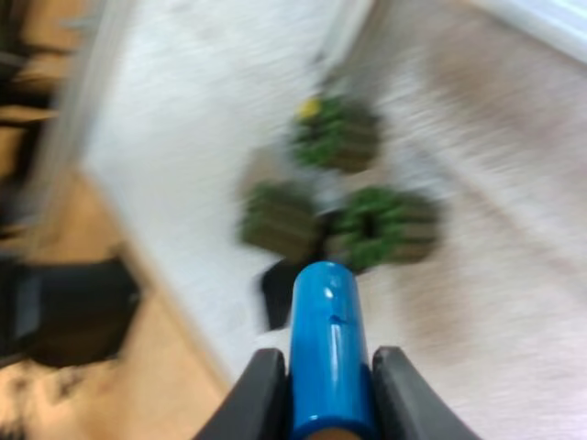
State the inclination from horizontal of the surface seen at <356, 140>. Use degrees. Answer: 88 degrees.
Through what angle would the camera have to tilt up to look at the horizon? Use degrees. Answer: 43 degrees.
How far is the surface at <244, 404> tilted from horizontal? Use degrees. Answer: 74 degrees.
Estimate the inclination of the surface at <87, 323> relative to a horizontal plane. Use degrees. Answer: 82 degrees.
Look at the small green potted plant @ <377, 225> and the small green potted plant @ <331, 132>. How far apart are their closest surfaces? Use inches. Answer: 1.1 in.
